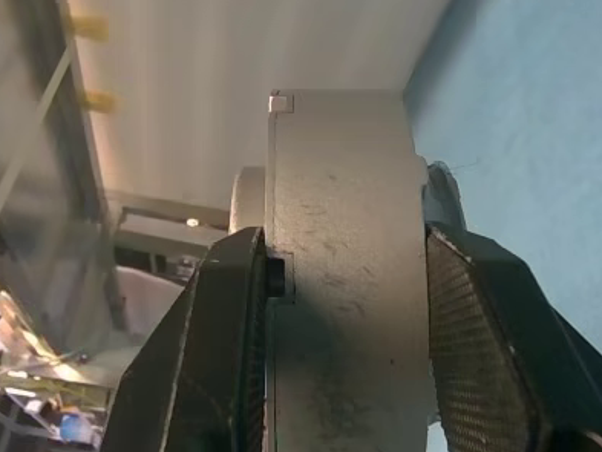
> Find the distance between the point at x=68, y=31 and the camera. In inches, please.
26.7in
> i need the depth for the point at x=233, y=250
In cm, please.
8.6cm
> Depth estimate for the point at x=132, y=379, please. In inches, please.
2.7in
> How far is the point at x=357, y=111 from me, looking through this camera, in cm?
10.8cm
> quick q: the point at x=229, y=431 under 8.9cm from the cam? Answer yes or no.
Yes
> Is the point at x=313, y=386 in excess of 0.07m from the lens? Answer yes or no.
Yes
